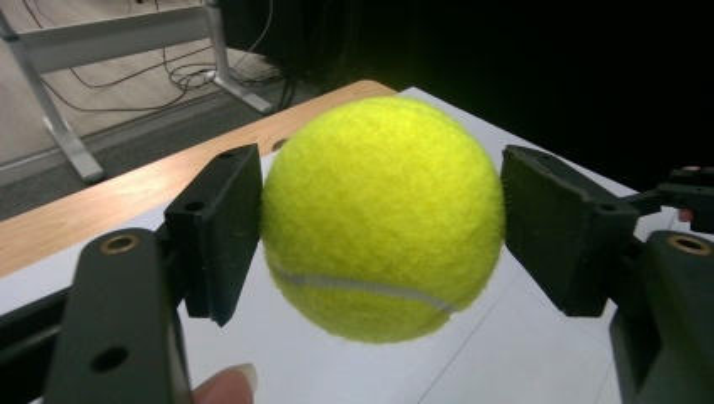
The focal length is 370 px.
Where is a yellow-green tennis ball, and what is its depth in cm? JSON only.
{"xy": [383, 219], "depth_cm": 6.8}
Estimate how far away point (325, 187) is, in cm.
7.1
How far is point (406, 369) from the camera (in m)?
0.269
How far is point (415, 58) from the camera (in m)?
1.391
